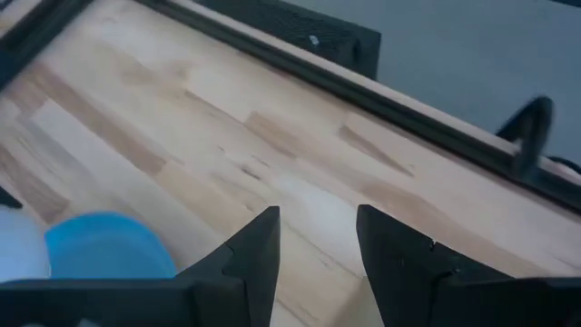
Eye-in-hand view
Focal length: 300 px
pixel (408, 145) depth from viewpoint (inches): 13.8
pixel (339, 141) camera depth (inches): 14.5
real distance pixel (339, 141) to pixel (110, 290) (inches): 13.6
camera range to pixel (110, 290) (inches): 1.4
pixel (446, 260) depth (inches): 2.5
